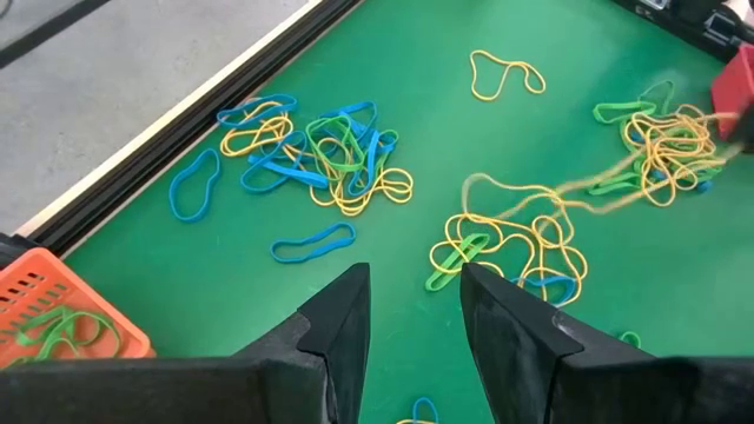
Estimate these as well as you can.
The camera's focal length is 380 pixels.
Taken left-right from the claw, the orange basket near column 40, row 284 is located 25.8cm left.
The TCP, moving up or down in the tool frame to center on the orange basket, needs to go 8.5cm down.
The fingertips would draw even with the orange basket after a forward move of 14.3cm.
